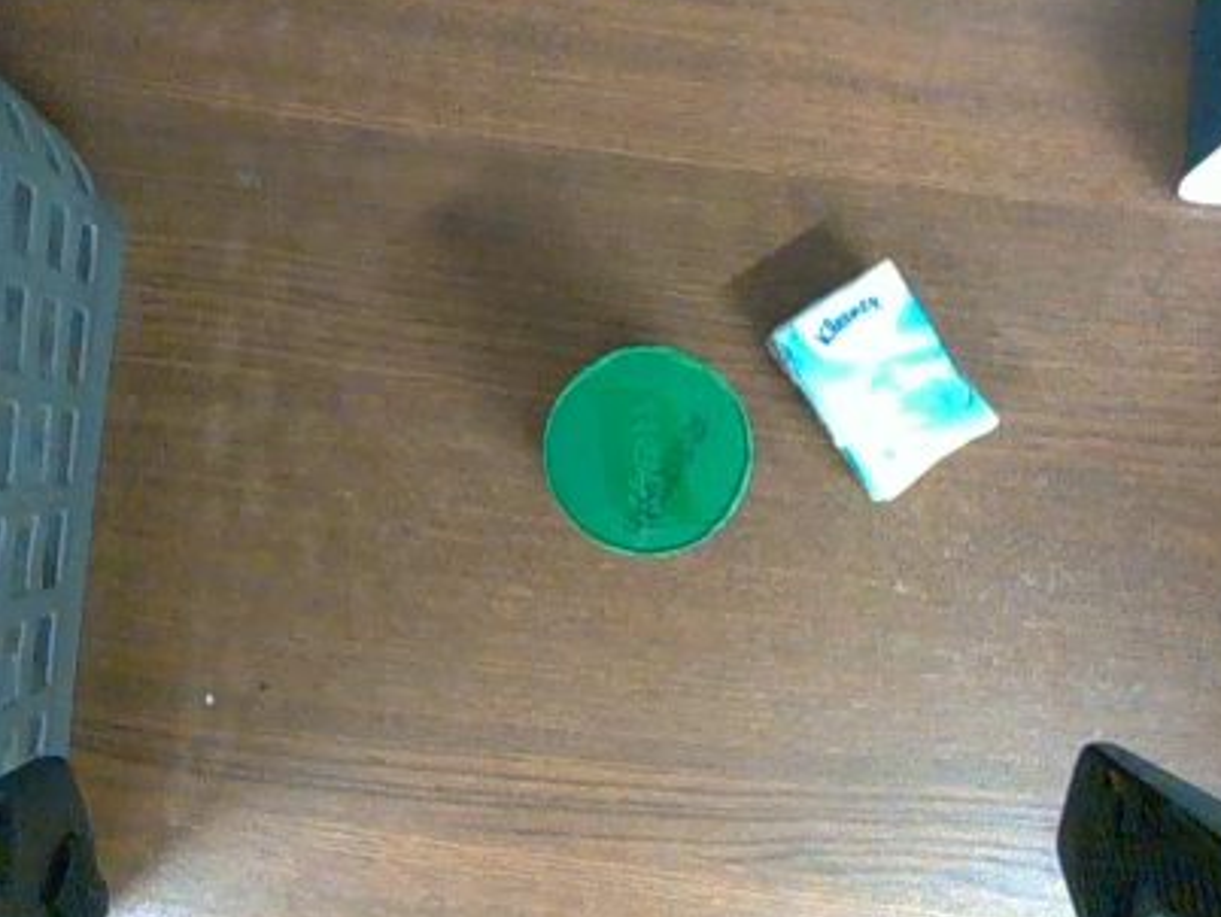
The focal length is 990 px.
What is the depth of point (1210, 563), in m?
0.385
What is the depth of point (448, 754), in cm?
39.4
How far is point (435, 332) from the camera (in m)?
0.398
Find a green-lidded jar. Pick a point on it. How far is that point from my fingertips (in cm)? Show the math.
Where the fingertips would meet: pixel (573, 807), depth: about 9.5 cm
Green-lidded jar: pixel (651, 441), depth: about 31.1 cm
Ahead = object depth - fingertip depth = 31.1 - 9.5 = 21.6 cm
Right of the fingertips: about 2.2 cm
Down from the fingertips: about -3.9 cm
Distance = sqrt(ahead^2 + right^2 + down^2) = sqrt(21.6^2 + 2.2^2 + (-3.9)^2) = 22.1 cm
